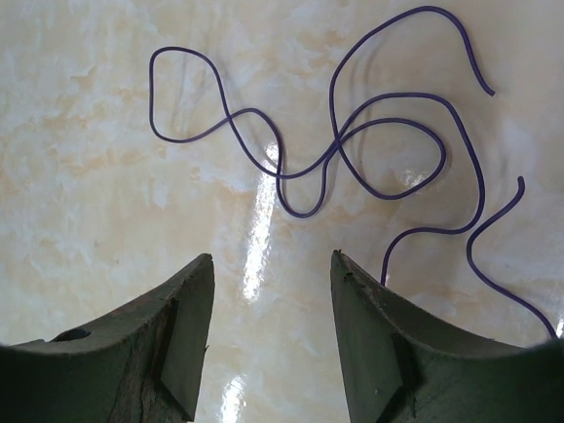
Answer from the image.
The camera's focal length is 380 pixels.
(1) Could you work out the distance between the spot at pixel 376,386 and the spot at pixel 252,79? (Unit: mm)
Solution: 156 mm
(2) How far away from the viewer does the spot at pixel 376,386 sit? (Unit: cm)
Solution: 8.2 cm
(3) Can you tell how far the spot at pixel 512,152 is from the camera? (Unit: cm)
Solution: 14.2 cm
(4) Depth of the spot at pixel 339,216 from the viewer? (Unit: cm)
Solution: 17.7 cm
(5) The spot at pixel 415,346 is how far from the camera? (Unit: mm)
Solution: 64 mm
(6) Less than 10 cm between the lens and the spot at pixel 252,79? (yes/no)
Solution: No
